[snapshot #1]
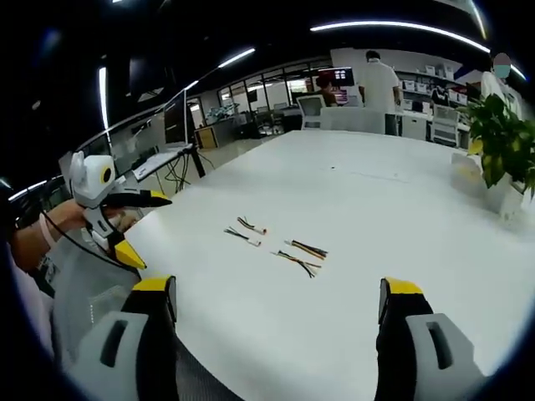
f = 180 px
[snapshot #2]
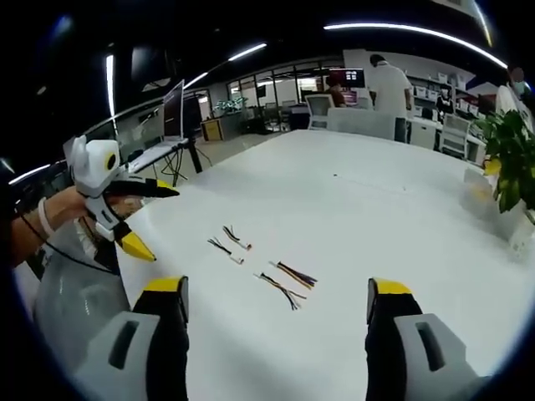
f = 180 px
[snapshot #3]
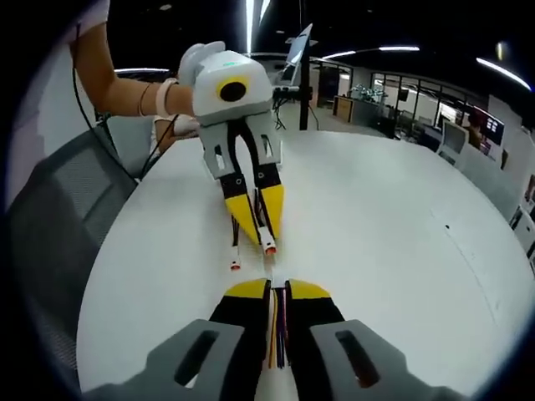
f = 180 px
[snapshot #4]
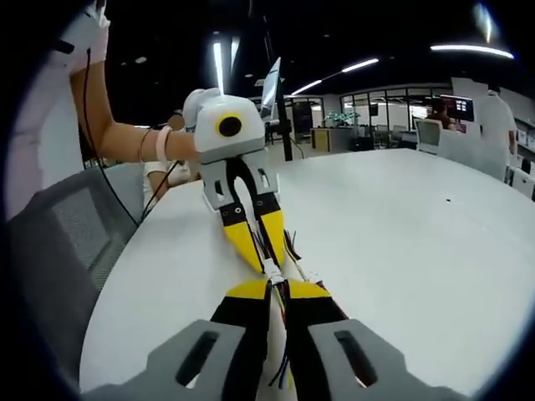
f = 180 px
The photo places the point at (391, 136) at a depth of 3.810 m.
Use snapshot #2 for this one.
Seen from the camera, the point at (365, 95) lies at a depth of 2.500 m.
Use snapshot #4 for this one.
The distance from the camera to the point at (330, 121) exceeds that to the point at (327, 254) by 4.894 m.
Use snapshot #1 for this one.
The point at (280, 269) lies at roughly 0.269 m from the camera.
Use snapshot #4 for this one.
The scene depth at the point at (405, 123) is 3.677 m.
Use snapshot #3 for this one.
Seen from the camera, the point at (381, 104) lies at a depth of 3.714 m.
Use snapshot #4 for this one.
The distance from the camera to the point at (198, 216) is 0.303 m.
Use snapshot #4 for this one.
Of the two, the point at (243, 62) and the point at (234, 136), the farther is the point at (243, 62).
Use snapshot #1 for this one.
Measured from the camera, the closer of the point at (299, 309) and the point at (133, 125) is the point at (299, 309).
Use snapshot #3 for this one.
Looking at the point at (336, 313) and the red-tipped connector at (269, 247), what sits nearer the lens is the point at (336, 313).
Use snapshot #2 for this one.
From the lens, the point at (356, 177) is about 0.470 m away.
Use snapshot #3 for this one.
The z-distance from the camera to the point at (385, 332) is 0.104 m.
